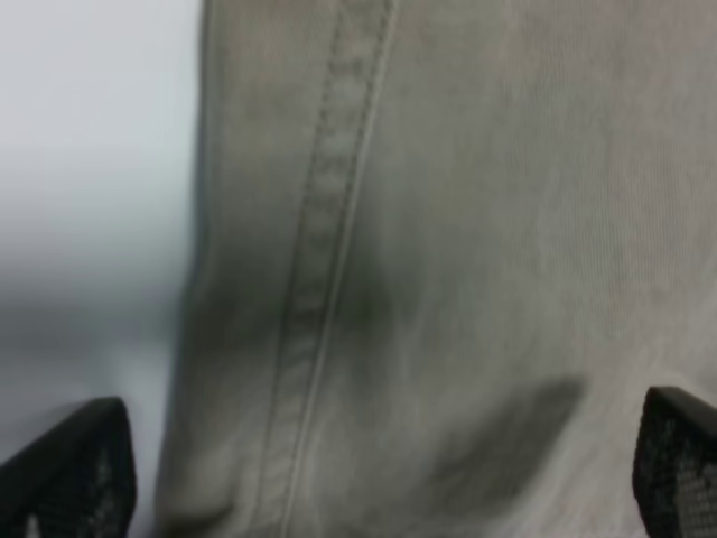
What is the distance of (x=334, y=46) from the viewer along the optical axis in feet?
0.305

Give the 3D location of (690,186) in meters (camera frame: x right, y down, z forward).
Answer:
(0.062, -0.016, 0.129)

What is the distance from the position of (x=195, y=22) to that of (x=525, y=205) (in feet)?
0.203

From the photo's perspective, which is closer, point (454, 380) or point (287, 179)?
point (287, 179)

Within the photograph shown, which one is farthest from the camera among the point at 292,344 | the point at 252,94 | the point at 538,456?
the point at 538,456

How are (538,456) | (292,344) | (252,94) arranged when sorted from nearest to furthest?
(252,94)
(292,344)
(538,456)

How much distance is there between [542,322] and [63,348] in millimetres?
86

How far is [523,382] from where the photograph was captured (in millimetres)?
140

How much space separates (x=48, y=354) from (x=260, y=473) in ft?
0.142

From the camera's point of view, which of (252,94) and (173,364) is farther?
(173,364)

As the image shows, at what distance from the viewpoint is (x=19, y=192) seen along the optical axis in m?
0.097

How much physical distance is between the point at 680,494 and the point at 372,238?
0.060 meters

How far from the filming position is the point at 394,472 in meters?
0.139

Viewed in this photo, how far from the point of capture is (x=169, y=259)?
10.6 centimetres

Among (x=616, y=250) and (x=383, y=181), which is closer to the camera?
(x=383, y=181)

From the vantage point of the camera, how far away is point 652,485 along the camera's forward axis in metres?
0.111

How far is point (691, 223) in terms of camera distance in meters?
0.134

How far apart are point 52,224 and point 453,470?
9.2 cm

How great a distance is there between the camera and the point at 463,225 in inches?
4.57

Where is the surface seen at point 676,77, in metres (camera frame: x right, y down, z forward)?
(0.053, -0.033, 0.117)

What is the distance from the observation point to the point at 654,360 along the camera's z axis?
149 millimetres

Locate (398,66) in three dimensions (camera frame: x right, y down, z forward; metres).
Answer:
(0.005, -0.029, 0.098)
